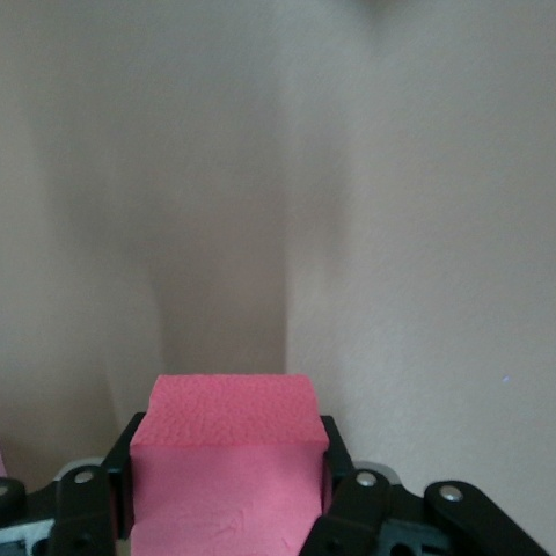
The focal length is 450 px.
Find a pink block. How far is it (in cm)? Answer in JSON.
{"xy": [226, 451], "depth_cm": 12.5}
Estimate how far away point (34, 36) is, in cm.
20.7
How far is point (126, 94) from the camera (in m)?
0.210
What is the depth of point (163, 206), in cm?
22.0
